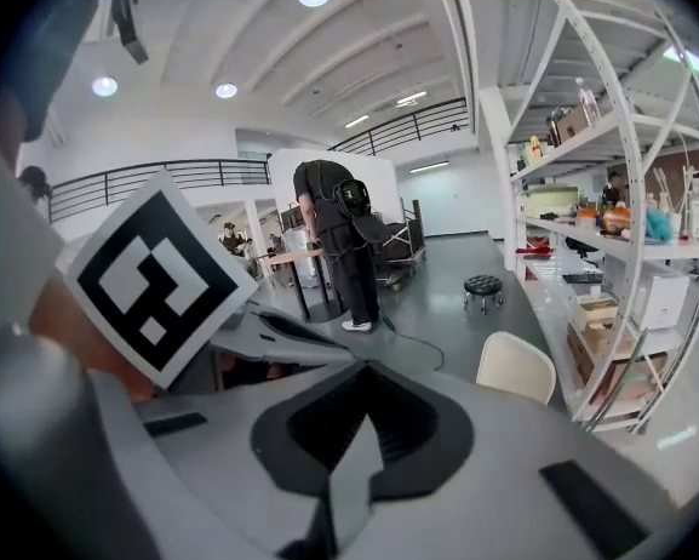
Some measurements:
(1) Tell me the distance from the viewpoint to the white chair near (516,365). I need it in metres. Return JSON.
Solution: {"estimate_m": 0.27}
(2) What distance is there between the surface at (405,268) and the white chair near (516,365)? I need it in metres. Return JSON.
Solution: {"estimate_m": 2.33}
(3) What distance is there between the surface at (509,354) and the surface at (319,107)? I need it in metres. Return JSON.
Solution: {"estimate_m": 8.41}
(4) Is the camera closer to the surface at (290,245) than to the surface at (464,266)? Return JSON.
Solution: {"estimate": false}
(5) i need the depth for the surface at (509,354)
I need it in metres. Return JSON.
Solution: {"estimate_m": 0.29}
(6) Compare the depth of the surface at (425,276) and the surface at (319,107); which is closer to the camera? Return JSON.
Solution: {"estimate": "surface at (425,276)"}
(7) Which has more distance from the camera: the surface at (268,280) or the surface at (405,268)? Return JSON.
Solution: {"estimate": "surface at (268,280)"}
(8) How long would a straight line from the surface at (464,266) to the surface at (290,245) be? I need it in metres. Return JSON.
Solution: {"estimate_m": 2.81}
